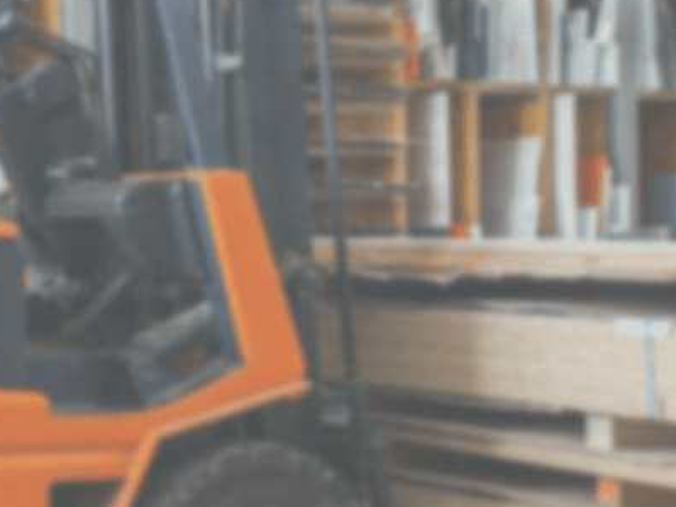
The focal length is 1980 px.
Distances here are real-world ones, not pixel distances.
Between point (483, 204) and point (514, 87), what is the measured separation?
0.49m

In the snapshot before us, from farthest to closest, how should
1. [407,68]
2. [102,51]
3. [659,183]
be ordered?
[659,183], [407,68], [102,51]

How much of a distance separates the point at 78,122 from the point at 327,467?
2.85 ft

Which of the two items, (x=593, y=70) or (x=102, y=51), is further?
(x=593, y=70)

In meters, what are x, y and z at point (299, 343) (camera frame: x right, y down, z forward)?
(-0.08, 0.18, 3.94)

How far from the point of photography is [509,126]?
21.9 feet

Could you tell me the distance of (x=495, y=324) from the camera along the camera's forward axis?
4072 millimetres

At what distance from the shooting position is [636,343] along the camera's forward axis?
142 inches

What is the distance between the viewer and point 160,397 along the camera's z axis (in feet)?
11.8

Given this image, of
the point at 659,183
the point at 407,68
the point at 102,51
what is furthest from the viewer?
the point at 659,183

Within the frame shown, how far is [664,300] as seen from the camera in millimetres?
4239

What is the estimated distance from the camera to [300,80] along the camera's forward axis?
4.22 m

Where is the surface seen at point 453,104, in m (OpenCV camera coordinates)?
(0.36, -0.47, 6.35)

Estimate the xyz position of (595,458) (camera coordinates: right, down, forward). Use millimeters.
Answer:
(478, 382, 3732)

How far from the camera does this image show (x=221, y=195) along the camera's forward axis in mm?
3764

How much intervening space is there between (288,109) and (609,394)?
0.99 meters

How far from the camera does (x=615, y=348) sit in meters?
3.66

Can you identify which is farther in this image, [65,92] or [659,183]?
[659,183]

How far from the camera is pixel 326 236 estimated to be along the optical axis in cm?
535

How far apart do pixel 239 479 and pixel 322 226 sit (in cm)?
234

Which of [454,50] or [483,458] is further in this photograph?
[454,50]

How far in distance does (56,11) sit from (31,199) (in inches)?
63.1

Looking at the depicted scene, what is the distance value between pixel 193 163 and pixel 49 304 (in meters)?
0.42
